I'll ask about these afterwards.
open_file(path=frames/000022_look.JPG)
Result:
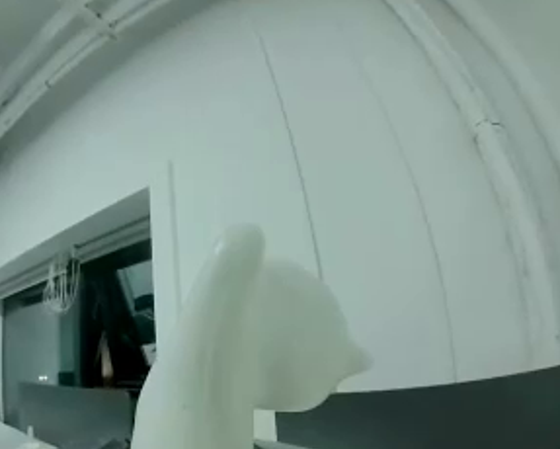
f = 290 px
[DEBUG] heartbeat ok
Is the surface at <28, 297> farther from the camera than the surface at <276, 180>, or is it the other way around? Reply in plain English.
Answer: The surface at <28, 297> is the more distant one.
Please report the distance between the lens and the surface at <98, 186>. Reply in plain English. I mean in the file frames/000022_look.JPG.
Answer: The surface at <98, 186> sits about 116.1 centimetres away.
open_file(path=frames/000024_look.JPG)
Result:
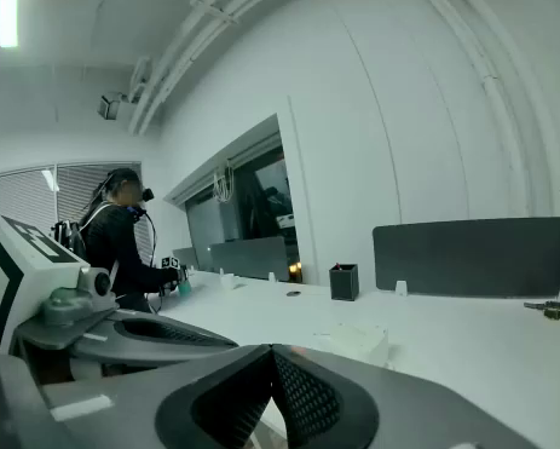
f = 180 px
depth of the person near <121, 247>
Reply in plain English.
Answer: Estimated at 60.1 centimetres.
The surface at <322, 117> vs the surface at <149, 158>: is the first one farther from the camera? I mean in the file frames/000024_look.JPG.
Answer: No.
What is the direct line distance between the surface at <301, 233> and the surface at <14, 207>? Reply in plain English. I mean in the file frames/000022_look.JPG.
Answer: Estimated: 181.8 centimetres.
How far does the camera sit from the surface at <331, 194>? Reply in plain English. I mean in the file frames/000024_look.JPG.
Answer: Its depth is about 91.1 centimetres.
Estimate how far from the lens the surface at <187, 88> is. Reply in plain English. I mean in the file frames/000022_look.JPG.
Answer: Somewhere near 116.8 centimetres.
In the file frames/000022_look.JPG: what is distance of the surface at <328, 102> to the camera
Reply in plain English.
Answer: The camera is 95.2 centimetres from the surface at <328, 102>.
